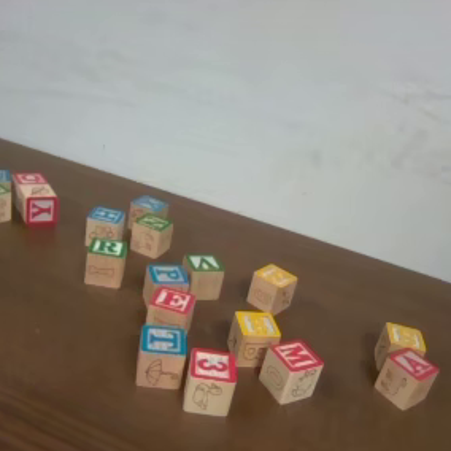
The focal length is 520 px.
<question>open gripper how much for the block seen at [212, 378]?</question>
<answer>0.031 metres</answer>
